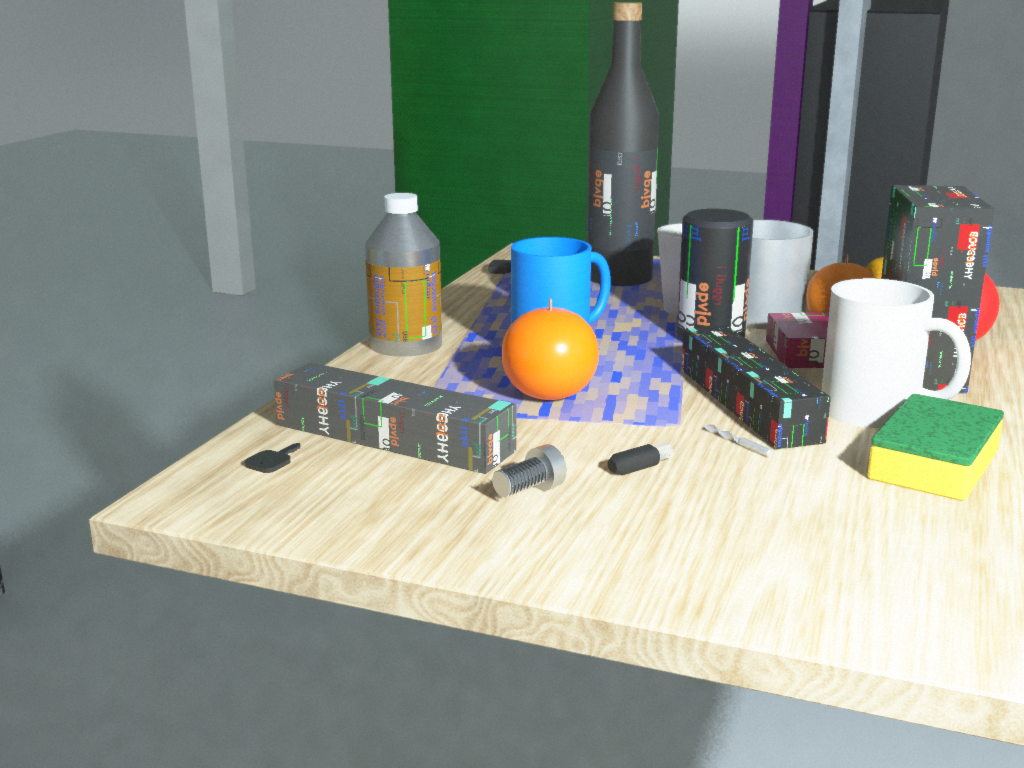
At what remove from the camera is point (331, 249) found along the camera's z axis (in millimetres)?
4187

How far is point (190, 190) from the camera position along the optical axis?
5.178 m

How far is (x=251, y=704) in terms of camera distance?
1.697 m

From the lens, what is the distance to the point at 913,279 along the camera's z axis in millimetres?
972

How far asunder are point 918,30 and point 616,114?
122.5 cm

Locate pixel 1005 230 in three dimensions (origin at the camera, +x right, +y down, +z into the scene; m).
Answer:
(1.874, -0.583, 4.433)

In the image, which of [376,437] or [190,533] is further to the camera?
[376,437]

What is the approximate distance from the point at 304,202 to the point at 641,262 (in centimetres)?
382.0

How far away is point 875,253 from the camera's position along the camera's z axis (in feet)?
7.792

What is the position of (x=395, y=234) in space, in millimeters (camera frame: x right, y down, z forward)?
(-106, -136, 1065)

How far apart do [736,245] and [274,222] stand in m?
3.728

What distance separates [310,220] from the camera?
4619 mm

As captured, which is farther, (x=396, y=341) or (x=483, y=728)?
(x=483, y=728)

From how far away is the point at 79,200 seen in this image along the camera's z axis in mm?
4985

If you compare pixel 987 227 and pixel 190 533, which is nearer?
pixel 190 533

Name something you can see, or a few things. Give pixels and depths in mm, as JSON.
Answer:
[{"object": "mug", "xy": [882, 349], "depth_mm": 910}, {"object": "key", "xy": [271, 459], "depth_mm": 871}]

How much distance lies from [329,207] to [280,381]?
4.027 meters

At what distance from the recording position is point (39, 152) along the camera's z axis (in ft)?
20.059
